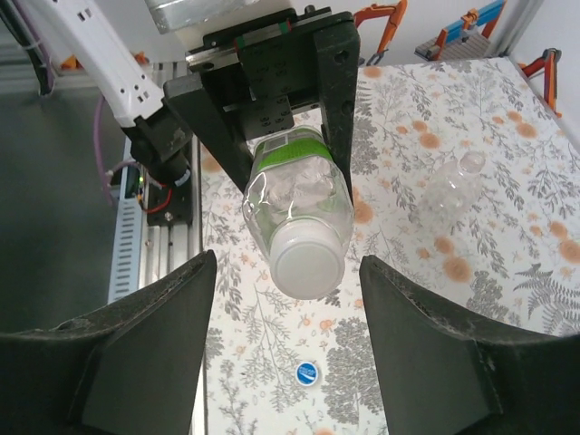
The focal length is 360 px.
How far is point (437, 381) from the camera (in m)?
0.072
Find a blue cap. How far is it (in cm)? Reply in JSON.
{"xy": [306, 369], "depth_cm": 44.9}
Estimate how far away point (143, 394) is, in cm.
7.8
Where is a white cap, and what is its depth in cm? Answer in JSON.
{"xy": [308, 265], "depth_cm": 14.7}
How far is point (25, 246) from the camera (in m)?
0.543
